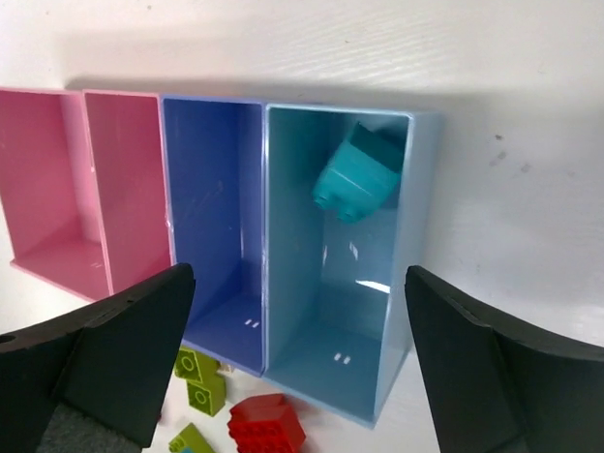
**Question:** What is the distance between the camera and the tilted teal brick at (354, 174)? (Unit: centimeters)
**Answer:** Maybe 20.1 cm.

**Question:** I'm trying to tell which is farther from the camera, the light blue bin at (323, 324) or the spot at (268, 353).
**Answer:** The light blue bin at (323, 324).

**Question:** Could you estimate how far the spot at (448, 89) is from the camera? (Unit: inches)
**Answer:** It's roughly 8.2 in from the lens.

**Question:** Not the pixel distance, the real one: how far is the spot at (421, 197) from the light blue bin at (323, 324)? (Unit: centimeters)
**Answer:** ~13.5 cm

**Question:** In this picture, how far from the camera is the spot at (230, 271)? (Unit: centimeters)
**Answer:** Around 30.7 cm.

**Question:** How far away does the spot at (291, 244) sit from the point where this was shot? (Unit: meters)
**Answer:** 0.233 m from the camera.

